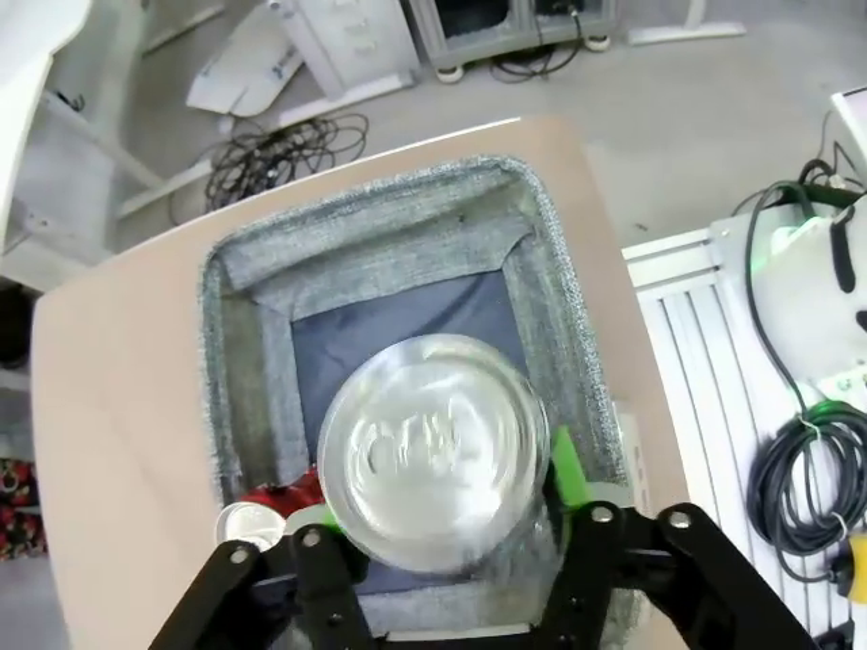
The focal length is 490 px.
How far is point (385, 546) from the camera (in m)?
0.10
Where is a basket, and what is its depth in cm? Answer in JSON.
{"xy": [232, 340], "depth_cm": 30.5}
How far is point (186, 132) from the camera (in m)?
1.52
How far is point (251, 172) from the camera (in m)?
1.37
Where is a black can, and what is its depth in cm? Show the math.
Location: (434, 454)
Edges: (339, 525), (528, 384)
Apparent size = sqrt((528 - 339)^2 + (525 - 384)^2) = 236 px
Physical size ≈ 5.3 cm
Depth = focal length * physical size / apparent size = 490 * 5.3 / 236 = 11.0 cm
